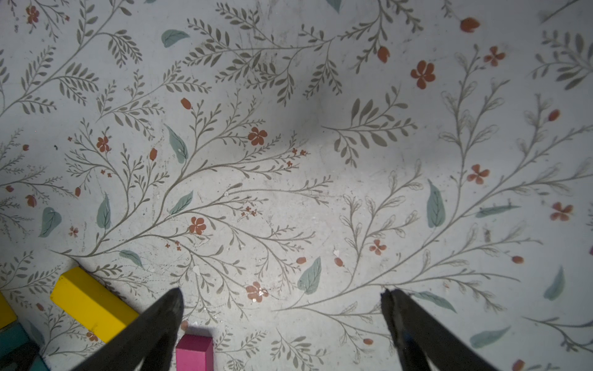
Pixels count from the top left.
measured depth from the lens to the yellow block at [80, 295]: 18 cm
